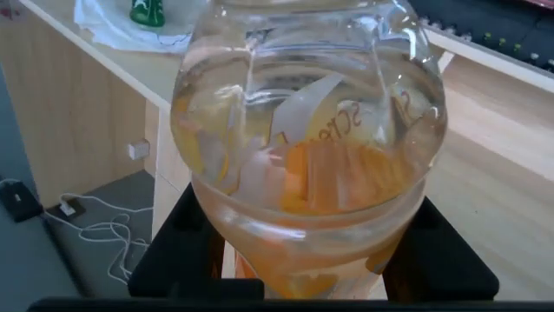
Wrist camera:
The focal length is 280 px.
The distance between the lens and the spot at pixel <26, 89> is 979 mm.
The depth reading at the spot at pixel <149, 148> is 1470 mm.
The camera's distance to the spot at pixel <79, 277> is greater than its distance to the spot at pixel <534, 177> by 543 mm.
